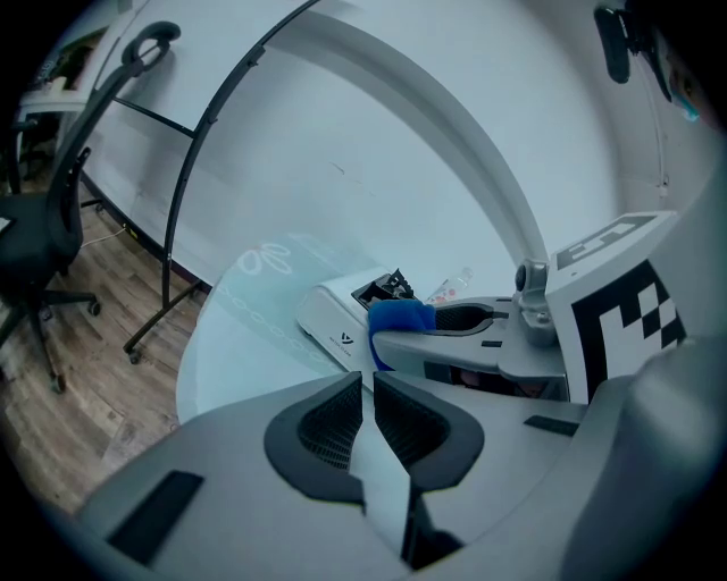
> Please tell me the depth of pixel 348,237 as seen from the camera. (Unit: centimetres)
77.3 cm or so.
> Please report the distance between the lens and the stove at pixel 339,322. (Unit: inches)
6.7 in or so.
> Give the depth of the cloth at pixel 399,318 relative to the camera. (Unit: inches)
That's 5.2 in.
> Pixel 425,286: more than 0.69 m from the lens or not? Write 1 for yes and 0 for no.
1
